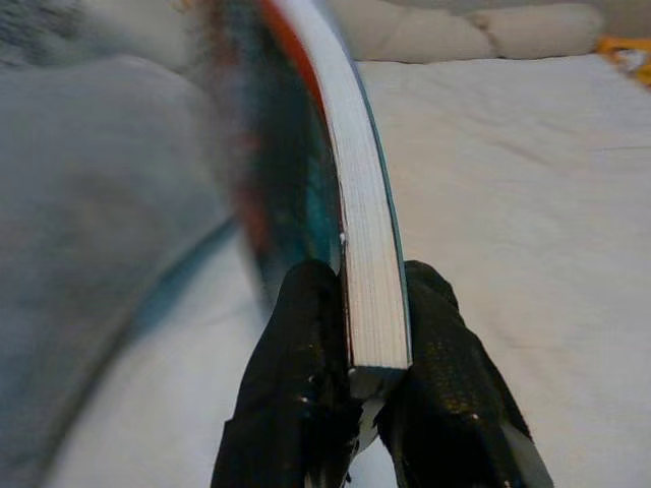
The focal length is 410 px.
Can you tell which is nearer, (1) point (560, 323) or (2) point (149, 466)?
(2) point (149, 466)

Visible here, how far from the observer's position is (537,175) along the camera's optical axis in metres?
0.540

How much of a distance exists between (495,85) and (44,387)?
0.884m

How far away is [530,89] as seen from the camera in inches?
31.95

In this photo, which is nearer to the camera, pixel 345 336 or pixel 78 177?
pixel 345 336

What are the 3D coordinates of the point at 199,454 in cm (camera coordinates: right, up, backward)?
(-8.2, -14.4, -27.6)

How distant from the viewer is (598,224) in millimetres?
449

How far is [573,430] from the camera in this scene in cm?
27.5

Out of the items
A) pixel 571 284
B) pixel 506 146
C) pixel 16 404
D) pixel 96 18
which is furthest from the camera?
pixel 506 146

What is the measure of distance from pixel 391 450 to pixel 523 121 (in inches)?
29.27

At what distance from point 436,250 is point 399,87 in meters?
0.536

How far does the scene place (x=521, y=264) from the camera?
1.324ft

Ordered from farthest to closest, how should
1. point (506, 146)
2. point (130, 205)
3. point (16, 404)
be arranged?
point (506, 146) → point (130, 205) → point (16, 404)

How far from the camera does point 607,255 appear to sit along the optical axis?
407 mm

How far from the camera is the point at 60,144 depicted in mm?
290

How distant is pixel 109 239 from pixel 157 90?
6.74 inches

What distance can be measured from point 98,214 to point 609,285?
0.431m

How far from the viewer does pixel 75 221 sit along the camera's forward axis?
0.878ft

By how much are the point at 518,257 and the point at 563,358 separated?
0.395 feet

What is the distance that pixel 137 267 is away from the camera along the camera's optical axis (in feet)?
0.969

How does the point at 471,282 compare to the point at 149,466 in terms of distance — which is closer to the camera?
the point at 149,466

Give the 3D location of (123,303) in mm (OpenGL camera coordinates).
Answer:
(-139, -44, -287)

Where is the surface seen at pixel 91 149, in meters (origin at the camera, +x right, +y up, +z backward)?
(-0.169, 0.066, -0.301)
